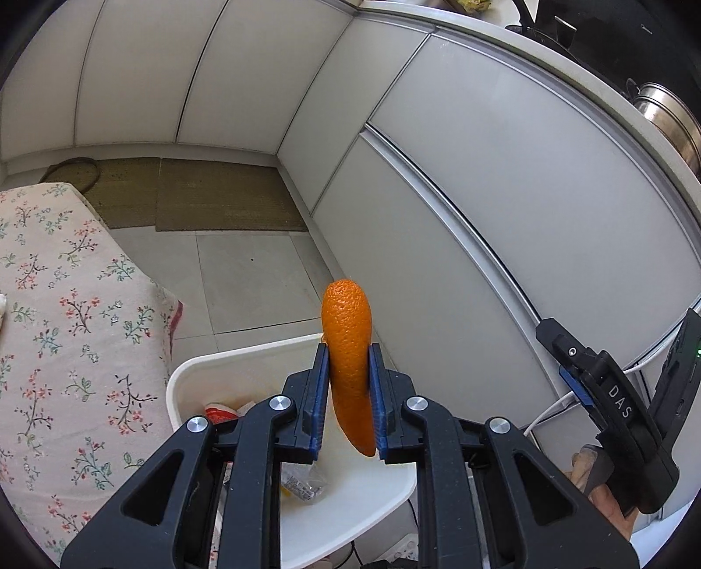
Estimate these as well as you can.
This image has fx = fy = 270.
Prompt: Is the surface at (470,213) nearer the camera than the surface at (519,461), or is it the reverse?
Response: The surface at (519,461).

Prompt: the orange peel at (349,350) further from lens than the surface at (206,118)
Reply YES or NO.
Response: NO.

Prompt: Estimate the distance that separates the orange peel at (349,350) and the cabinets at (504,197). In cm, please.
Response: Roughly 40.2 cm.

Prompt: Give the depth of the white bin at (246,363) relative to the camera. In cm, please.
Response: Roughly 26.0 cm.

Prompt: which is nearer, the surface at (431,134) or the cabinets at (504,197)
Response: The cabinets at (504,197).

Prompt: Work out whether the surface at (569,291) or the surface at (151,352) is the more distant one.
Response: The surface at (569,291).

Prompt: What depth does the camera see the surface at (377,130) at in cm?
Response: Roughly 55.7 cm.

